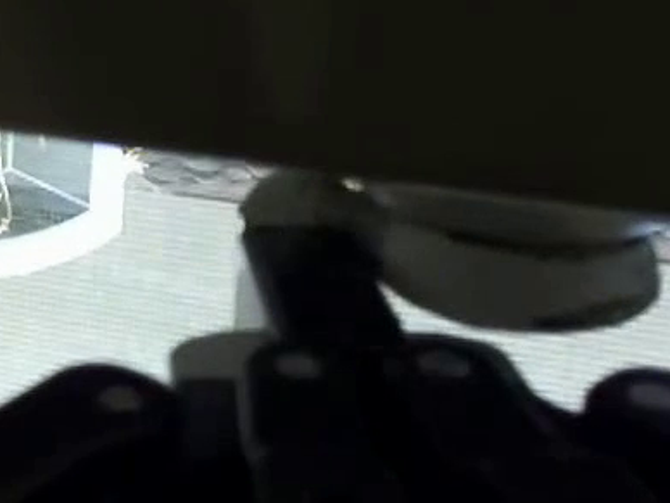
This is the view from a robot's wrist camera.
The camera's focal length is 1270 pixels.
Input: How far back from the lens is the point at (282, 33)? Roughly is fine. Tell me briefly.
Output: Somewhere near 13 cm.
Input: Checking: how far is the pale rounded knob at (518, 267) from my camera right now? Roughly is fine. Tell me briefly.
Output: About 16 cm from the camera.
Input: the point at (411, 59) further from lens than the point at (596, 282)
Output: No
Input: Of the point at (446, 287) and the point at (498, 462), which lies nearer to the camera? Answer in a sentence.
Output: It looks like the point at (498, 462) is nearer.
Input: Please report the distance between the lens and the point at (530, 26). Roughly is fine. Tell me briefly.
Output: Estimated at 13 cm.
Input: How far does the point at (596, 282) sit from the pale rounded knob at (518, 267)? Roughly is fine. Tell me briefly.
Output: Roughly 1 cm.
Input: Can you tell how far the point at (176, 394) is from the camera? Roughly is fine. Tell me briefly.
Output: Depth: 13 cm.
